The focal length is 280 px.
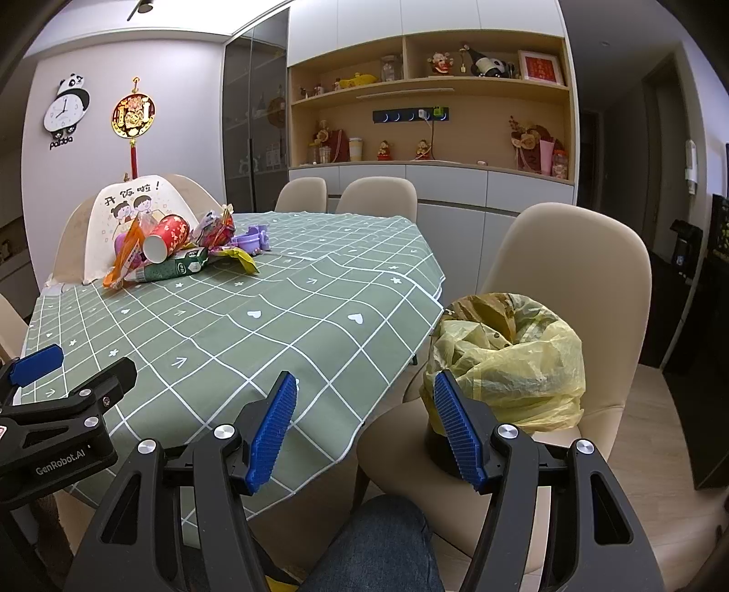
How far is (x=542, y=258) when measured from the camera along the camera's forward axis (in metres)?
0.532

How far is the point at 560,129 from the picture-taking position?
3.260ft

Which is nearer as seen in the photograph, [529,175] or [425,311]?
[425,311]

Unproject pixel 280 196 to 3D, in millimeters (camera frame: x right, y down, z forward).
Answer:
(-505, -652, 1538)

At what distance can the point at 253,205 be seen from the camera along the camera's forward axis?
6.510 ft

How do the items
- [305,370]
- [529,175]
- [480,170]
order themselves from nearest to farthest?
1. [305,370]
2. [529,175]
3. [480,170]

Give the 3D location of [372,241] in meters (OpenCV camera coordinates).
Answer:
(0.013, -0.127, 0.541)

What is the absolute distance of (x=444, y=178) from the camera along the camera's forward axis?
4.037 feet

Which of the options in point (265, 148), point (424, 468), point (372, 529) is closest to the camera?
point (372, 529)

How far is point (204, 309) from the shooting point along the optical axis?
0.296 m

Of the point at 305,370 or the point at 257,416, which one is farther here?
the point at 305,370

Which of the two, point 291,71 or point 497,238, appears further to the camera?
point 291,71

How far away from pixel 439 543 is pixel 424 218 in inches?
52.62

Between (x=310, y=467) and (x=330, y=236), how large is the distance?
1.574ft

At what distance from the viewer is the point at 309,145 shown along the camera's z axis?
171.2 centimetres

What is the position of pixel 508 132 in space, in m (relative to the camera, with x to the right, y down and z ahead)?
(0.765, -0.933, 1.159)

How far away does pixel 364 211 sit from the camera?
46.84 inches

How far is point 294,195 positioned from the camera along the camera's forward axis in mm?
1487

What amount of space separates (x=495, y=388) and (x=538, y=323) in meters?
0.201

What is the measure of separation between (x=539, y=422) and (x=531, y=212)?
50.0cm

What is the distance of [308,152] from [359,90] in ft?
1.975

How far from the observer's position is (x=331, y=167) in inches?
60.17

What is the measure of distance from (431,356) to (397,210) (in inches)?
35.39
